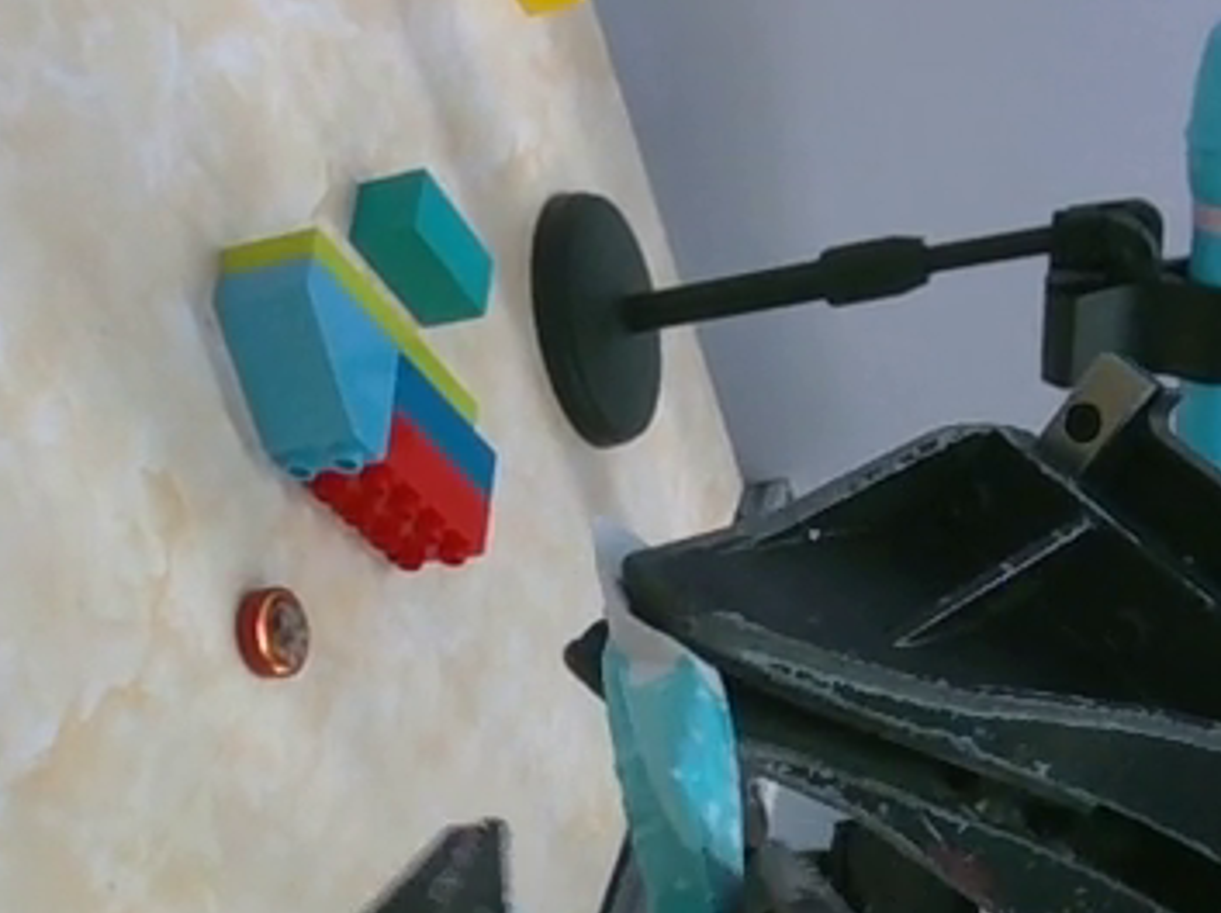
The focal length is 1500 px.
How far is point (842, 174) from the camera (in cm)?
79.2
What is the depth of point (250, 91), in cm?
44.3
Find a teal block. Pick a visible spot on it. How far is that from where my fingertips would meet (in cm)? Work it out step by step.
Where the fingertips would meet: at (609, 876), depth: about 14.9 cm
Teal block: at (416, 240), depth: about 48.4 cm
Ahead = object depth - fingertip depth = 48.4 - 14.9 = 33.5 cm
Right of the fingertips: about -6.2 cm
Down from the fingertips: about -16.2 cm
Straight-line distance = sqrt(ahead^2 + right^2 + down^2) = sqrt(33.5^2 + (-6.2)^2 + (-16.2)^2) = 37.7 cm
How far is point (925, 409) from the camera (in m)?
0.873
